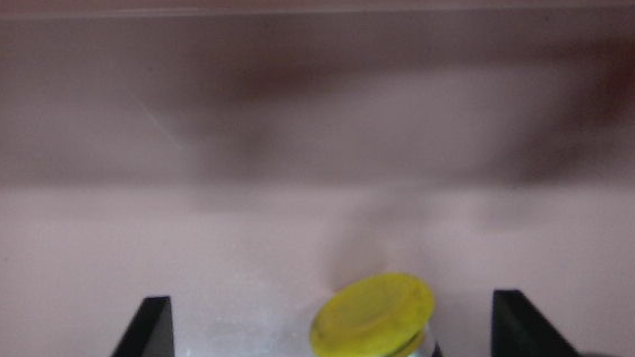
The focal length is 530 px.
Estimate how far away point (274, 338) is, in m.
0.179
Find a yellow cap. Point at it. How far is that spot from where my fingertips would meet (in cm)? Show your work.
Where the fingertips would meet: at (328, 305), depth ≈ 16.0 cm
Yellow cap: at (369, 326), depth ≈ 14.2 cm
Ahead = object depth − fingertip depth = 14.2 − 16.0 = -1.8 cm
Right of the fingertips ≈ 1.0 cm
Down from the fingertips ≈ -0.1 cm
Distance = √(ahead² + right² + down²) = √((-1.8)² + 1.0² + (-0.1)²) = 2.1 cm
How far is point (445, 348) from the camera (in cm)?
17.4
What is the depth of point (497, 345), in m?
0.142
